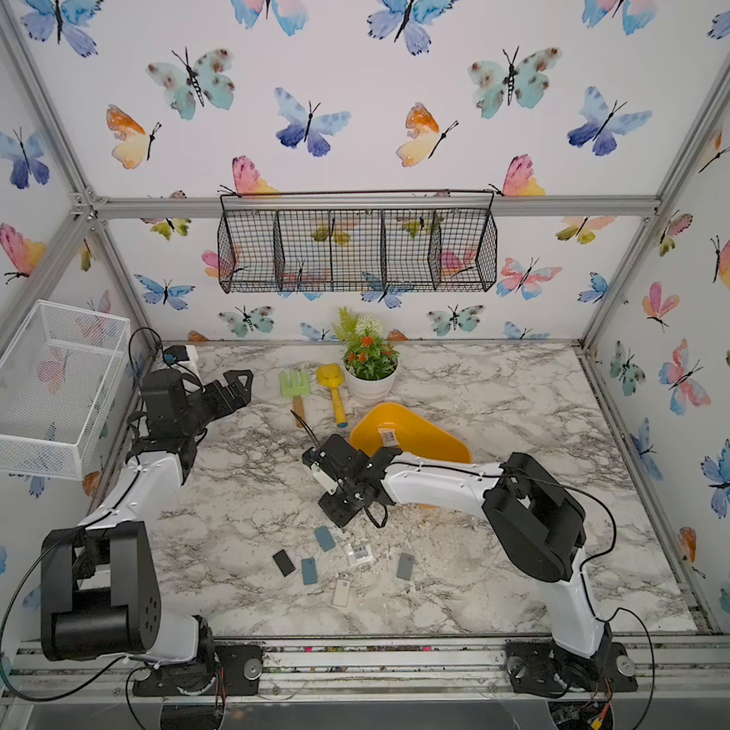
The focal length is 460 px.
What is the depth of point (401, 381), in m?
1.159
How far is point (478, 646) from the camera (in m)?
0.785
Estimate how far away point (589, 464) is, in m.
1.005
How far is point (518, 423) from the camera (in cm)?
107.7
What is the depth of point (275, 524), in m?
0.917
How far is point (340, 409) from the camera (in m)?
1.078
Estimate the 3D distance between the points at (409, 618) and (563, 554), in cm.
38.9
